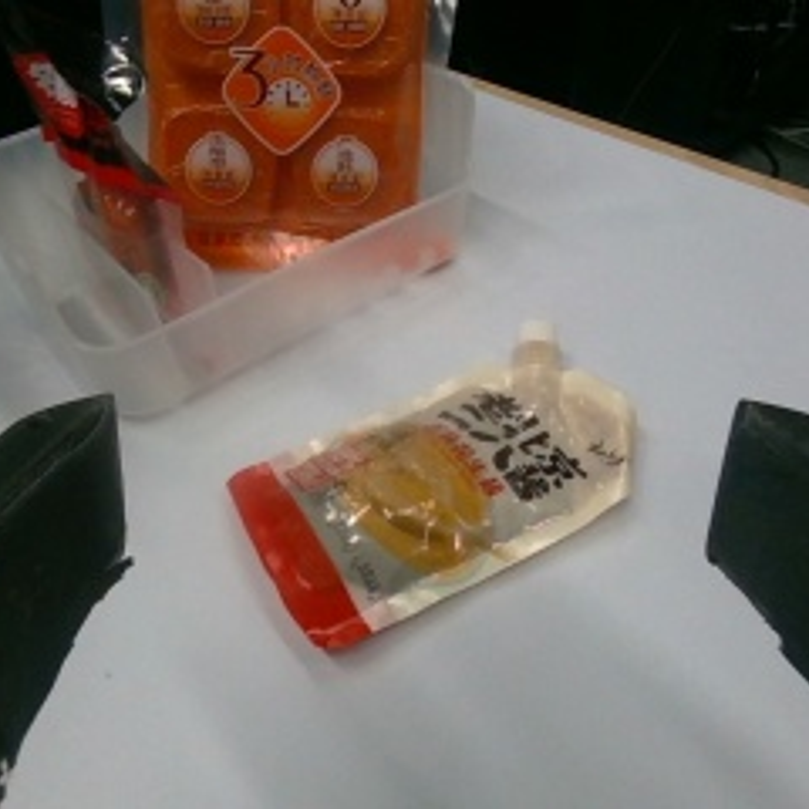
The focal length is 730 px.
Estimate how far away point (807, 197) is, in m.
0.442
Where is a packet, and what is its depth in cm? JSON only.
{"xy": [406, 507], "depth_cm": 26.7}
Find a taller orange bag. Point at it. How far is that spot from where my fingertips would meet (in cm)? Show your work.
Where the fingertips would meet: pixel (399, 459), depth ≈ 11.2 cm
Taller orange bag: pixel (288, 75), depth ≈ 37.0 cm
Forward = object depth - fingertip depth = 37.0 - 11.2 = 25.8 cm
Right of the fingertips ≈ -3.6 cm
Down from the fingertips ≈ -17.6 cm
Distance = √(forward² + right² + down²) = √(25.8² + (-3.6)² + (-17.6)²) = 31.4 cm
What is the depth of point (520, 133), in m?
0.521
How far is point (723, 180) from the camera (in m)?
0.452
